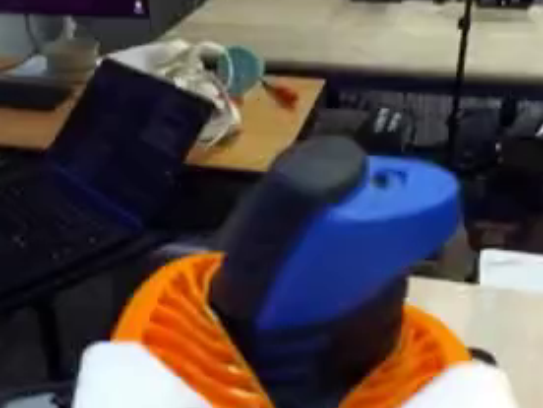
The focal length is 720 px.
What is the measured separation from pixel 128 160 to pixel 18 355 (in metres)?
1.221

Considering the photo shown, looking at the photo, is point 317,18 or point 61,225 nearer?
point 61,225

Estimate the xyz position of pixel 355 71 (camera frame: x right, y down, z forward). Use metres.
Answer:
(0.232, -0.365, 2.006)

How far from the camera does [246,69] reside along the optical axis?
1732 millimetres

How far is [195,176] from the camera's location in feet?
4.676

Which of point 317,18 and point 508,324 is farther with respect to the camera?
point 317,18

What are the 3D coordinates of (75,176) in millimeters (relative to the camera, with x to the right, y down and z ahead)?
(-290, -40, 1077)

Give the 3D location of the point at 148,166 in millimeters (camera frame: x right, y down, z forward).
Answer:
(-168, -51, 989)

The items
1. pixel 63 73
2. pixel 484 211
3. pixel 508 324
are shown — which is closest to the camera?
pixel 508 324

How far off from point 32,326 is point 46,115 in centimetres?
78.7

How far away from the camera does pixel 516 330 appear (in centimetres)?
82.8

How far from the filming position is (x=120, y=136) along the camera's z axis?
1.048 metres

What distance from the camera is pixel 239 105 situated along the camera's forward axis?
1.705 meters

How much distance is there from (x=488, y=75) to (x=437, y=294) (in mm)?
1201

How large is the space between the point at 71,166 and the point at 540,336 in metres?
0.699

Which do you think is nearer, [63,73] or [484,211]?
[63,73]

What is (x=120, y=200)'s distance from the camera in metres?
0.995

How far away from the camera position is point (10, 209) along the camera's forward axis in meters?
1.015

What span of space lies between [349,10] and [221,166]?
1.325 m

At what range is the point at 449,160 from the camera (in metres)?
2.302

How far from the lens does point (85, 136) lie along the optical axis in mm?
1099

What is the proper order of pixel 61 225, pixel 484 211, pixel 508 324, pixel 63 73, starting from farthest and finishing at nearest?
1. pixel 484 211
2. pixel 63 73
3. pixel 61 225
4. pixel 508 324

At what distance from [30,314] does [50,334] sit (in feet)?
3.878
